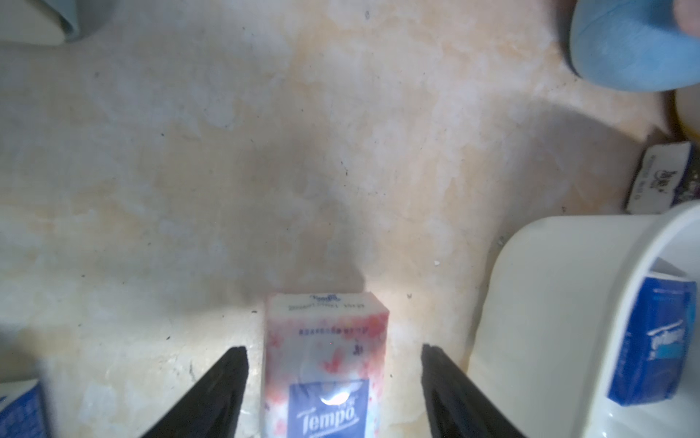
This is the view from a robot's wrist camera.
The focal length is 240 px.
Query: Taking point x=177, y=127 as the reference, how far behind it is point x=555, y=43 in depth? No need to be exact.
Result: approximately 4 centimeters
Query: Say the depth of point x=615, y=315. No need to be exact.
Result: approximately 8 centimeters
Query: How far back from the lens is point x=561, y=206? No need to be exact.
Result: approximately 16 centimeters
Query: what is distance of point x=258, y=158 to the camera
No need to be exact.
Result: approximately 11 centimeters
